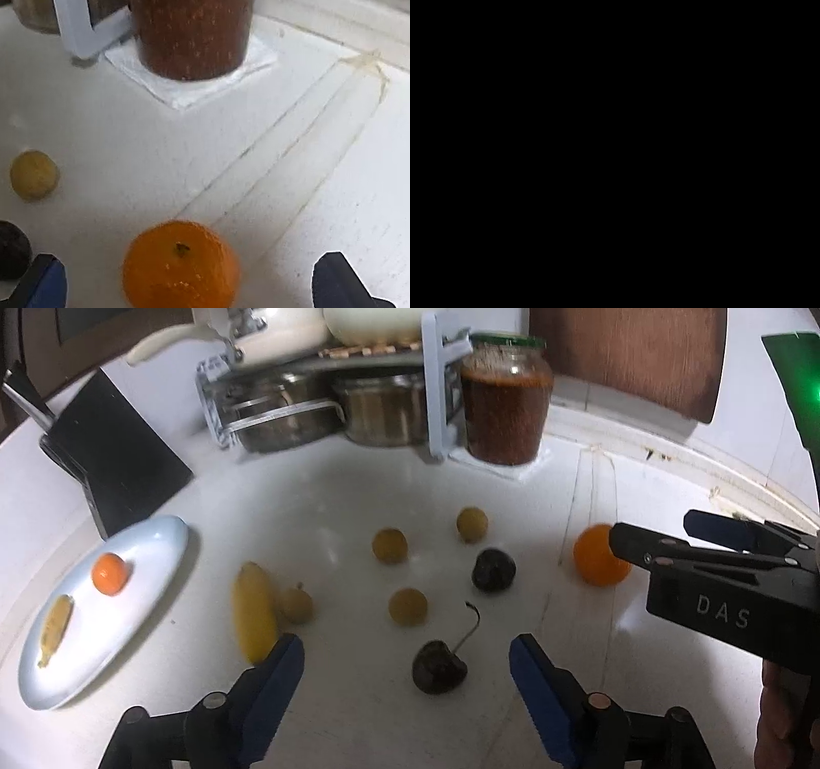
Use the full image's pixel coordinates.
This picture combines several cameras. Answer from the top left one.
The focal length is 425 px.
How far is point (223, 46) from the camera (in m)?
0.289
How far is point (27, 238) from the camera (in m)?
0.193
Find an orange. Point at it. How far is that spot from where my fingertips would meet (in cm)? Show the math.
Where the fingertips would meet: at (191, 261), depth ≈ 12.9 cm
Orange: at (178, 274), depth ≈ 15.6 cm
Ahead = object depth - fingertip depth = 15.6 - 12.9 = 2.7 cm
Right of the fingertips ≈ -0.5 cm
Down from the fingertips ≈ 1.3 cm
Distance = √(ahead² + right² + down²) = √(2.7² + (-0.5)² + 1.3²) = 3.0 cm
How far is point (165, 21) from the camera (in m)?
0.273
